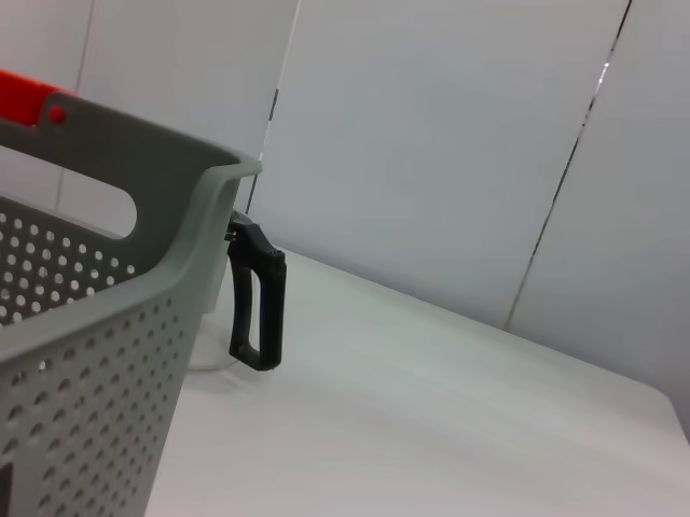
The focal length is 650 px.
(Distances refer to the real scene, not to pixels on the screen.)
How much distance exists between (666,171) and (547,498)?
483 mm

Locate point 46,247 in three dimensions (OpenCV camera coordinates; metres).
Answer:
(-0.153, -0.008, 0.348)

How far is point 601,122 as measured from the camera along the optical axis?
799 mm

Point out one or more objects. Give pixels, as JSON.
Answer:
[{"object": "black handle", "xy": [257, 307]}]

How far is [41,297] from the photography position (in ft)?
1.16

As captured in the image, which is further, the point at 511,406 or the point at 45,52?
the point at 511,406

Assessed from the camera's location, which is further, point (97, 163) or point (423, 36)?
point (423, 36)

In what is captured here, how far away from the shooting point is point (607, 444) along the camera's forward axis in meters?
0.60

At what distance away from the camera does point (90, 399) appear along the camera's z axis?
213mm

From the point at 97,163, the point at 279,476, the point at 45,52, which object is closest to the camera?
the point at 97,163

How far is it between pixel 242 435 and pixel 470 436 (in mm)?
198

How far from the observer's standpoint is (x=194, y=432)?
0.43 metres

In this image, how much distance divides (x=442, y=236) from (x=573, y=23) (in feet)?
0.98

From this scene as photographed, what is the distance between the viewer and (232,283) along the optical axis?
696 millimetres

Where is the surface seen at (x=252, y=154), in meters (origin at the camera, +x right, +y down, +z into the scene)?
(-0.116, -0.148, 0.896)

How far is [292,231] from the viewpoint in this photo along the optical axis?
3.033 feet

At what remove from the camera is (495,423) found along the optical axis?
0.57 m

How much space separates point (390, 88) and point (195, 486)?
0.61m
